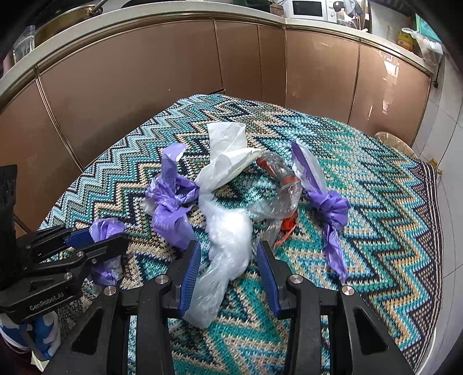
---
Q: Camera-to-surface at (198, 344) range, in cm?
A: Around 9.6 cm
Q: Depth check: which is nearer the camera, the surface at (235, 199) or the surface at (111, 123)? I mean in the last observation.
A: The surface at (235, 199)
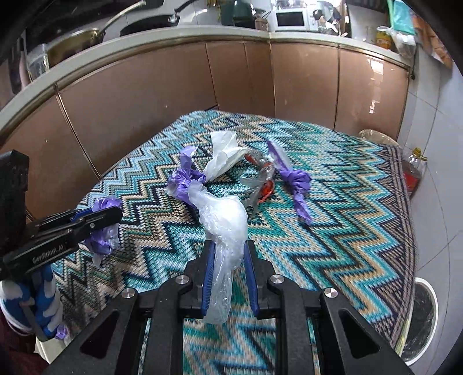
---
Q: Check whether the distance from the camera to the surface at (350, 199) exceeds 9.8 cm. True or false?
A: True
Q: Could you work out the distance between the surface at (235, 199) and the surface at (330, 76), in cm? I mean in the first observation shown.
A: Around 105.4 cm
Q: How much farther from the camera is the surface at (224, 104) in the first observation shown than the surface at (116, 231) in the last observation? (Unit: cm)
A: 16.9 cm
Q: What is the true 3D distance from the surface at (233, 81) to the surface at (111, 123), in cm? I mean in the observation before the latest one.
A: Around 50.1 cm
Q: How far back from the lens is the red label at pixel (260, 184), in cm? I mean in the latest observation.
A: Around 21.0 cm
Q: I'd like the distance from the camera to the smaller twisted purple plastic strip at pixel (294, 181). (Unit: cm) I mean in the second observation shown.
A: Around 21.0 cm
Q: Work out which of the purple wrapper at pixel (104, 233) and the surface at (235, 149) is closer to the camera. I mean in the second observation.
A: The purple wrapper at pixel (104, 233)
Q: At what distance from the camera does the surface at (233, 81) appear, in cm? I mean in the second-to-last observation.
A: Around 60.9 cm
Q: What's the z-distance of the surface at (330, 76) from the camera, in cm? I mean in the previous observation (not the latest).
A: Around 70.5 cm
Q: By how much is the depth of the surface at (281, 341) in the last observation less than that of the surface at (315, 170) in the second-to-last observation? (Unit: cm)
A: 9.6 cm
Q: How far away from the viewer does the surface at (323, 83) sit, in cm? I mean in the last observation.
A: Around 79.6 cm
